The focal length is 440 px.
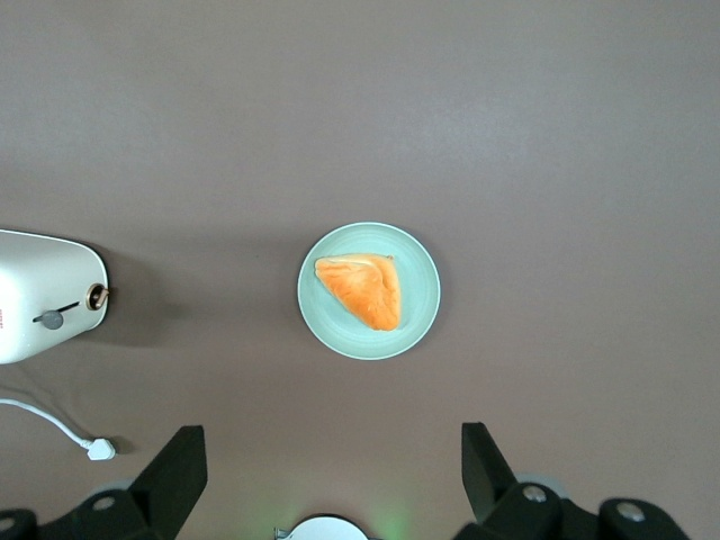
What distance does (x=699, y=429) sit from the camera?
2.116ft

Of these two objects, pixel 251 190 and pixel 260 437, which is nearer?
pixel 251 190

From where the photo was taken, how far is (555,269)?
1.995 ft

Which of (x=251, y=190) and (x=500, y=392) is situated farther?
(x=500, y=392)

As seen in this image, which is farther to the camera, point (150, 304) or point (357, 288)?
point (150, 304)

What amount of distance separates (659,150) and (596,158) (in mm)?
82

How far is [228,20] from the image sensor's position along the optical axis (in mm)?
566

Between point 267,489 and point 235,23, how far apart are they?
2.299 feet

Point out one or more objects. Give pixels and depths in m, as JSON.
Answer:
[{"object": "toaster", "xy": [39, 287], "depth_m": 0.517}]

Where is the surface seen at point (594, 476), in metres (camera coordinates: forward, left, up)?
(0.671, -0.359, -0.322)

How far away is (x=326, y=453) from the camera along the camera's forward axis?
68.7cm

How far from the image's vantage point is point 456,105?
572 mm

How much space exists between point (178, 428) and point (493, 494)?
705 mm

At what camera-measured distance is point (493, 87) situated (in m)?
0.565

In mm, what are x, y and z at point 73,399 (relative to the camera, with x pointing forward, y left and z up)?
(693, 470, -209)

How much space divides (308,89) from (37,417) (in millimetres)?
681

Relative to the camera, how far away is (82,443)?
0.694 m

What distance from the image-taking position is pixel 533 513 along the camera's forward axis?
8.7cm
